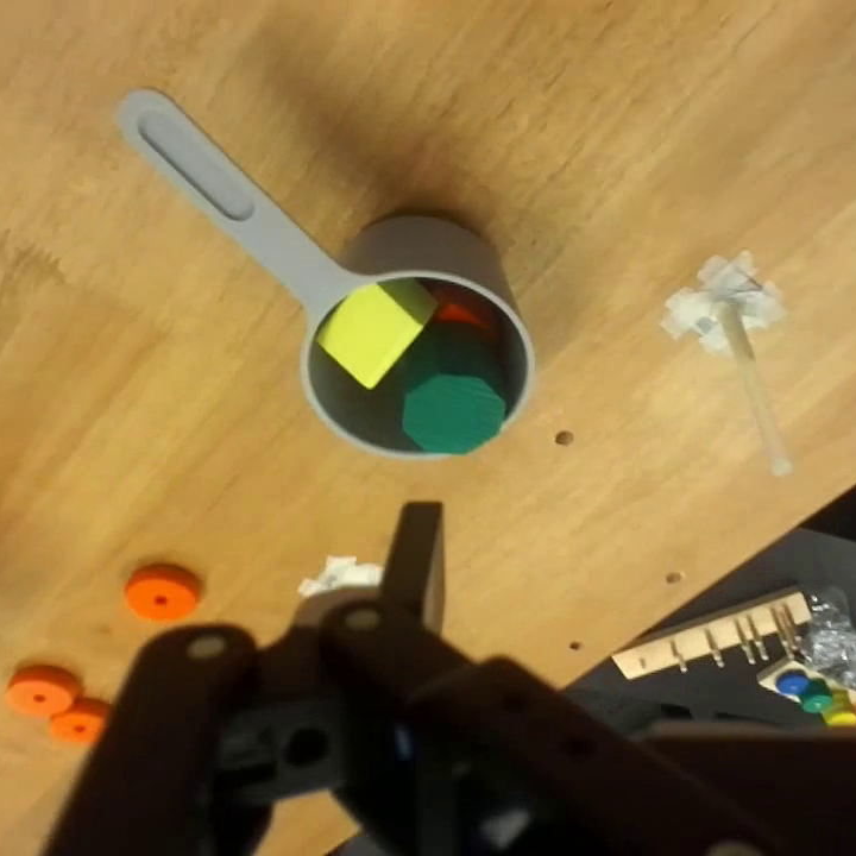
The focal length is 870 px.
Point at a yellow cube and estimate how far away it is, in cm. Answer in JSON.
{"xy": [373, 325], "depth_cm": 31.7}
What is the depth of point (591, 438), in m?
0.43
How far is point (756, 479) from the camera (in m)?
0.47
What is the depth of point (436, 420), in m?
0.32
